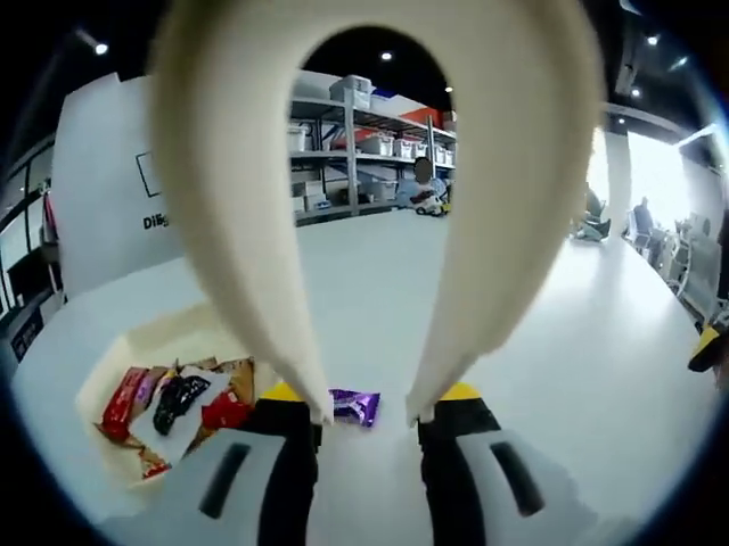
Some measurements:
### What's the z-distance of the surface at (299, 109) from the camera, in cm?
192.1 cm

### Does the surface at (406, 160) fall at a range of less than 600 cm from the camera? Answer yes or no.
yes

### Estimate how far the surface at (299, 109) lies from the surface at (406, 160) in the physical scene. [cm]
142.7 cm

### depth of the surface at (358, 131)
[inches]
110.7 in

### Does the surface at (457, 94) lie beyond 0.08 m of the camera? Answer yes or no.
no

